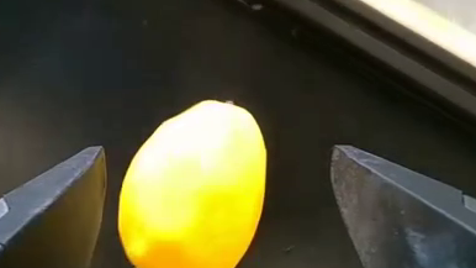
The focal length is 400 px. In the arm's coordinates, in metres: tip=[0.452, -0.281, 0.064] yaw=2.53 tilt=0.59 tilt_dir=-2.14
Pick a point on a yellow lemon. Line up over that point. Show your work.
Yellow lemon: at (194, 195)
Going straight down, the gripper lands at: (224, 167)
Offset right in the image: about -0.009 m
Offset up in the image: about -0.009 m
Image right, in the arm's axes = (cos(yaw), sin(yaw)) = (cos(2.53), sin(2.53)) = (-0.819, 0.574)
Image up, in the arm's axes = (-sin(yaw), cos(yaw)) = (-0.574, -0.819)
Move = offset right * image right + offset up * image up = -0.009 * (-0.819, 0.574) + (-0.009) * (-0.574, -0.819) = (0.013, 0.002) m
Target = tip + move = (0.452, -0.281) + (0.013, 0.002) = (0.465, -0.279) m
Length of the move = sqrt(0.013^2 + 0.002^2) = 0.013 m
Lined up to begin with (within 0.02 m)? 0.013 < 0.02, so yes
